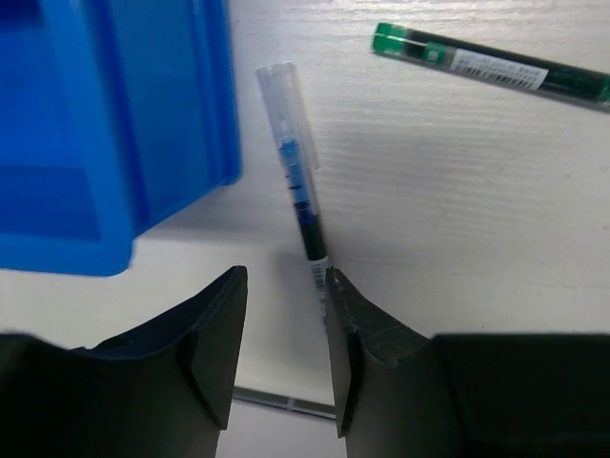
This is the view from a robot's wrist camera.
| viewer distance to the green pen at (491, 65) (centimetres) | 12.8 |
| the green pen at (491, 65) side relative to gripper (left/right) | right |
| the blue pen at (297, 186) depth along approach from the jaw tips (centimetres) | 3.7 |
| the blue tray at (114, 124) L/R of the fingertips | left |
| the blue pen at (297, 186) offset from gripper (L/R) (centimetres; use signs: + is right) | +0.5 |
